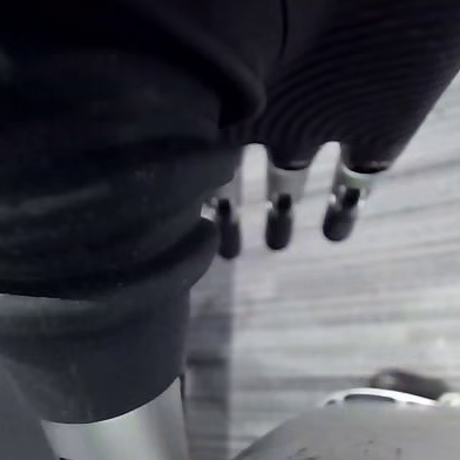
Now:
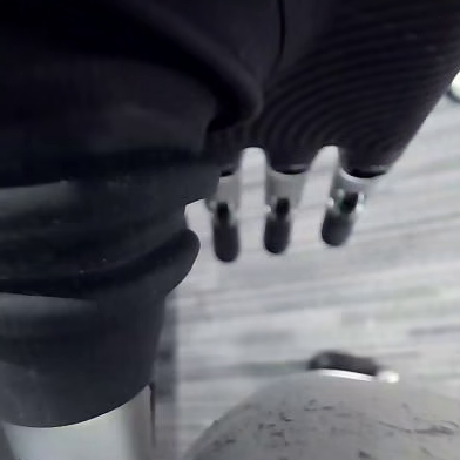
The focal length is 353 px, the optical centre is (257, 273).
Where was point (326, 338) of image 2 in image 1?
[391, 355]
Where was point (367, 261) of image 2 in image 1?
[439, 274]
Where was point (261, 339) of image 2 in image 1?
[318, 352]
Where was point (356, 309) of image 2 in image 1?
[425, 326]
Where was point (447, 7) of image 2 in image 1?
on the gripper
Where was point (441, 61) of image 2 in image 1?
on the gripper
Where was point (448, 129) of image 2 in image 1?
out of view
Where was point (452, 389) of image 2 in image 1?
out of view
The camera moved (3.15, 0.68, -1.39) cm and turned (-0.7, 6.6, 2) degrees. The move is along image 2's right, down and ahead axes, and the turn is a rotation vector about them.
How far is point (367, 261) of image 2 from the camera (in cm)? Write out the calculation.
Match in image 1: (439, 274)
Lens distortion: small
Without the rotation = (439, 274) rotated by (0.7, -6.6, -2) degrees = (390, 264)
Parallax in x = 390 - 367 = 23 px
Pixels from centre = 390 - 257 = 133 px
Depth = (focal length * move right - pixels from centre * move ahead) / parallax = (353 * 3.15 - 133 * (-1.39)) / 23 = (1111.95 - (-184.87)) / 23 = 1296.82 / 23 = 56.4 cm
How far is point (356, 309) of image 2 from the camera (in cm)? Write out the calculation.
Match in image 1: (425, 326)
Lens distortion: small
Without the rotation = (425, 326) rotated by (0.7, -6.6, -2) degrees = (379, 314)
Parallax in x = 379 - 356 = 23 px
Pixels from centre = 379 - 257 = 122 px
Depth = (focal length * move right - pixels from centre * move ahead) / parallax = (353 * 3.15 - 122 * (-1.39)) / 23 = (1111.95 - (-169.58)) / 23 = 1281.53 / 23 = 55.7 cm
